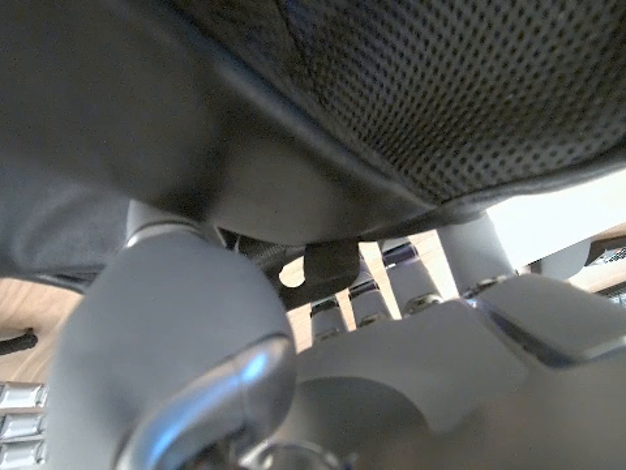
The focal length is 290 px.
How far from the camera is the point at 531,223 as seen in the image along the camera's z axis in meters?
0.275

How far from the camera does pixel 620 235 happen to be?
0.427m

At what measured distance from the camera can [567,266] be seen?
0.410m

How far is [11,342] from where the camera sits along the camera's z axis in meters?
0.293

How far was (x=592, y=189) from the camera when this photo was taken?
24.6 centimetres

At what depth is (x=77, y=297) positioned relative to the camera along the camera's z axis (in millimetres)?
262

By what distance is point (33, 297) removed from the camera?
0.254m

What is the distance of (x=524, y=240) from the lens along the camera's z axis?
0.969ft

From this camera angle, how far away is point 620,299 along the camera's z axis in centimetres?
61.2
